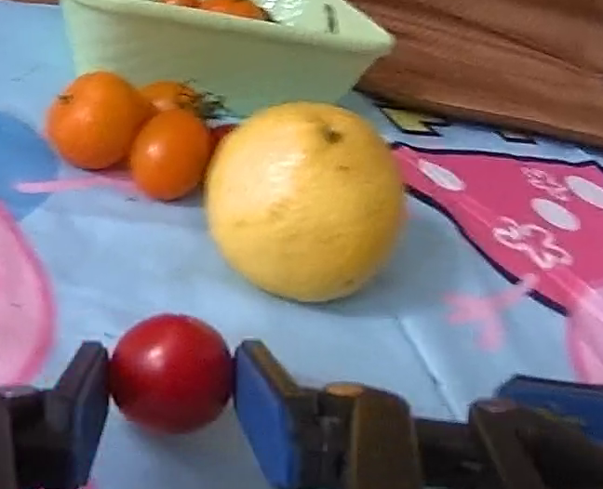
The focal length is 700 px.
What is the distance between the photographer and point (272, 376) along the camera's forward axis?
0.437ft

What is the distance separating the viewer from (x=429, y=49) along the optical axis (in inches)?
20.67

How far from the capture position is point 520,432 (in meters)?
0.096

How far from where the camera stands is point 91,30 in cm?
27.7

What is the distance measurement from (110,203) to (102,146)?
21mm

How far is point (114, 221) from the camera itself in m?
0.230

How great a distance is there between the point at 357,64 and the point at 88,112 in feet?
0.477

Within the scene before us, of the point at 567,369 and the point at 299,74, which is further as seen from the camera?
the point at 299,74

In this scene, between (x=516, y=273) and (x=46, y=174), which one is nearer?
(x=46, y=174)

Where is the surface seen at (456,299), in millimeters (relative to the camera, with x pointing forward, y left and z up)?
(261, -60, -21)

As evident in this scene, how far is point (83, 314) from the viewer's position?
0.627 ft

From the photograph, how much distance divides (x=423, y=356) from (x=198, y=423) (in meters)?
0.101

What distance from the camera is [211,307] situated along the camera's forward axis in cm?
21.3

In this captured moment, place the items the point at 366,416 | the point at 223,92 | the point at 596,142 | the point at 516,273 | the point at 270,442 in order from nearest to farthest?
the point at 366,416 → the point at 270,442 → the point at 516,273 → the point at 223,92 → the point at 596,142

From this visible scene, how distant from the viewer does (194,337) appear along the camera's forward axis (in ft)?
0.493

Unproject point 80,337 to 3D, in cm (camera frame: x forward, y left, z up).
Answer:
(18.4, 6.0, -2.6)

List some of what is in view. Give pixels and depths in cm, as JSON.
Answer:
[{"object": "red tomato", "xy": [169, 384], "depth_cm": 14.5}, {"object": "green basket", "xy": [211, 33], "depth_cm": 28.5}, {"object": "large yellow citrus", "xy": [304, 201], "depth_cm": 20.1}]

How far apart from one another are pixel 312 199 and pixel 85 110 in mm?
93
